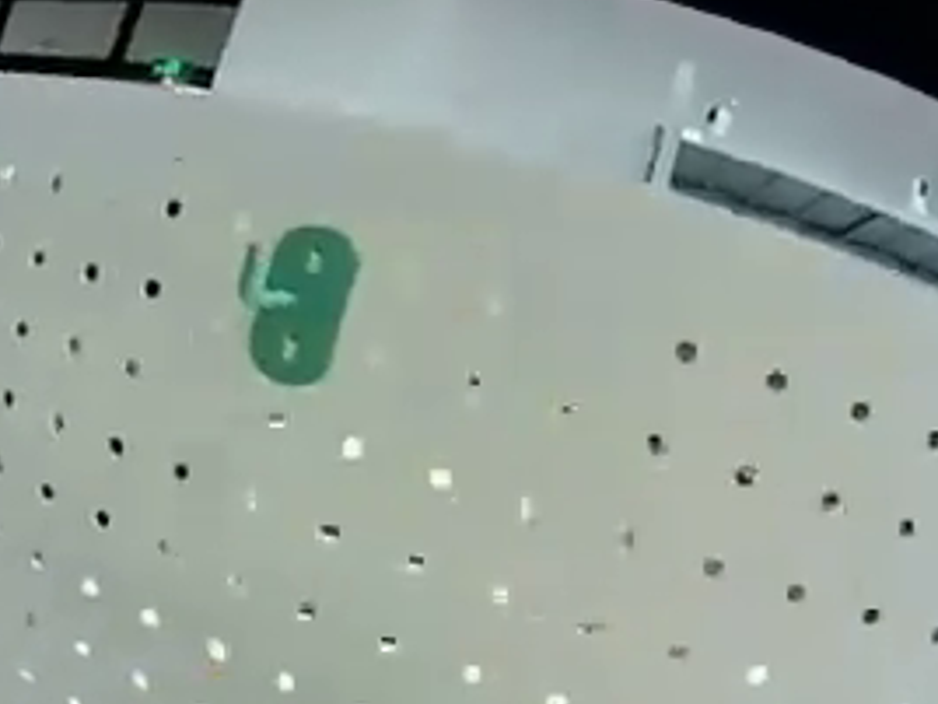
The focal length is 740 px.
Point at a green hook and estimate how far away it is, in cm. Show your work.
Location: (302, 302)
Edge pixels: (299, 225), (299, 383)
Apparent size = 383 - 225 = 158 px
Real size ≈ 4.5 cm
Depth = focal length × real size / apparent size = 740 × 4.5 / 158 = 21.1 cm
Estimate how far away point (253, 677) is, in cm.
21.8
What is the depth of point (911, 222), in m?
1.778
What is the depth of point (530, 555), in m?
0.192
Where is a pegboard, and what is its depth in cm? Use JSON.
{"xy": [621, 562], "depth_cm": 18.6}
